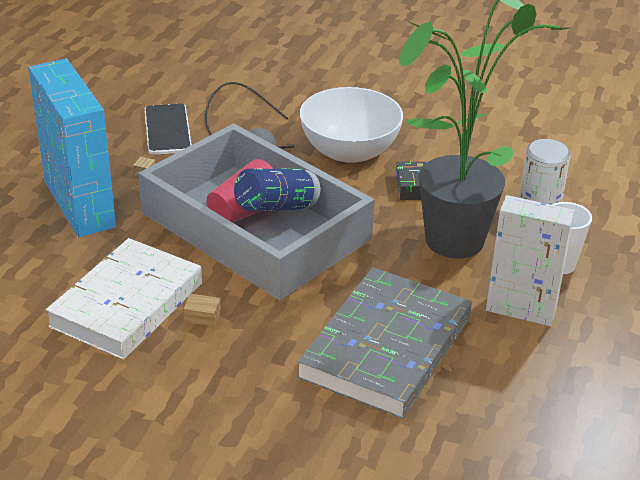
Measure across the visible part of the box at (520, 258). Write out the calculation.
Physical span: about 9.4 cm
Edge pixels: (494, 254), (563, 267)
Span in the image = sqrt((563 - 494)^2 + (267 - 254)^2) = 70 px
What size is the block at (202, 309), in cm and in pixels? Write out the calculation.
Physical span: about 4.8 cm
Edge pixels: (184, 307), (219, 312)
Span in the image = sqrt((219 - 184)^2 + (312 - 307)^2) = 35 px
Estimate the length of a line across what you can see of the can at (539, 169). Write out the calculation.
Physical span: about 6.4 cm
Edge pixels: (524, 167), (566, 174)
Span in the image = sqrt((566 - 524)^2 + (174 - 167)^2) = 43 px
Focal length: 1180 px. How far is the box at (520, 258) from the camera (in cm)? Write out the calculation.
Distance = focal length * physical span / span in the image = 1180 * 9.4 / 70 = 158.5 cm
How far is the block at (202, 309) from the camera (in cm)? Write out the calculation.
Distance = focal length * physical span / span in the image = 1180 * 4.8 / 35 = 161.8 cm
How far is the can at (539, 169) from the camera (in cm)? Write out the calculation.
Distance = focal length * physical span / span in the image = 1180 * 6.4 / 43 = 175.6 cm
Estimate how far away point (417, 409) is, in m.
1.511
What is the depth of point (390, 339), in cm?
157.1
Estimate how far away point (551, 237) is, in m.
1.557
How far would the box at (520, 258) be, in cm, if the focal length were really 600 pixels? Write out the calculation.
Distance = focal length * physical span / span in the image = 600 * 9.4 / 70 = 80.6 cm
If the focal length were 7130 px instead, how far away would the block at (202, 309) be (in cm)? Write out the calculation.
Distance = focal length * physical span / span in the image = 7130 * 4.8 / 35 = 977.8 cm
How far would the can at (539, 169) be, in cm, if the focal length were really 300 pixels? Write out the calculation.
Distance = focal length * physical span / span in the image = 300 * 6.4 / 43 = 44.7 cm
